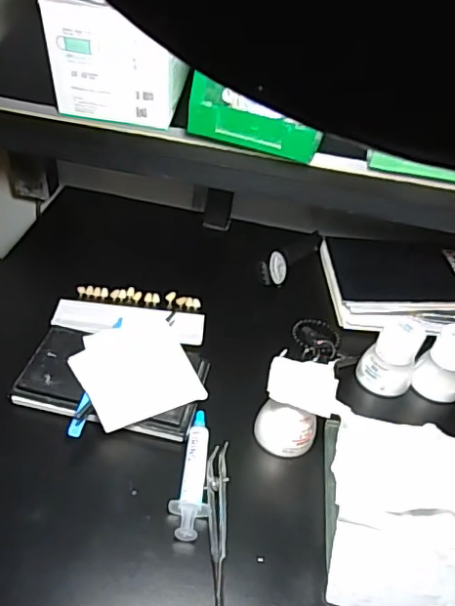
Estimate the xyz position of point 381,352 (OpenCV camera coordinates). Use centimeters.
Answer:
(14.0, 4.8, 51.3)

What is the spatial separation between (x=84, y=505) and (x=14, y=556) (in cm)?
6.1

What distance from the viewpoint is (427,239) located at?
70.4 centimetres

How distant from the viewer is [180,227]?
0.740 metres

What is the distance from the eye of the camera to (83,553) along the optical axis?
354 millimetres

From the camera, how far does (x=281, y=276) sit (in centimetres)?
63.3

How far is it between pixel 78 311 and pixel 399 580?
1.226 feet

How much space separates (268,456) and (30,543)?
0.201m

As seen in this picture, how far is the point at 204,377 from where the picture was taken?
0.493 meters

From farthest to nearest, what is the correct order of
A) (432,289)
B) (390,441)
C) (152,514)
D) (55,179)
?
(55,179)
(432,289)
(390,441)
(152,514)

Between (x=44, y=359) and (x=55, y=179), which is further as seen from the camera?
(x=55, y=179)

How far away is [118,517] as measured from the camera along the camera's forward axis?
380 mm

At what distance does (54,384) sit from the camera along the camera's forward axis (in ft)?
1.482

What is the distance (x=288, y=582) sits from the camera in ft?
1.187

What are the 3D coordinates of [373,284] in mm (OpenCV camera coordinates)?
(158, -17, 623)

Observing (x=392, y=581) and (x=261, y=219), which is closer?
(x=392, y=581)

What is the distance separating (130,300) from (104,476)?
225 millimetres

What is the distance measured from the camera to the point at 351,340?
0.582 metres

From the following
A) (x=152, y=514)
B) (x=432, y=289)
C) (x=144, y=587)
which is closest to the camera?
(x=144, y=587)

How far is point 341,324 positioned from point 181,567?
32.3 centimetres

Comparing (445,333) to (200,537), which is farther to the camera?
(445,333)

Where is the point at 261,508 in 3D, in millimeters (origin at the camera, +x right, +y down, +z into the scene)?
(26, 160, 407)
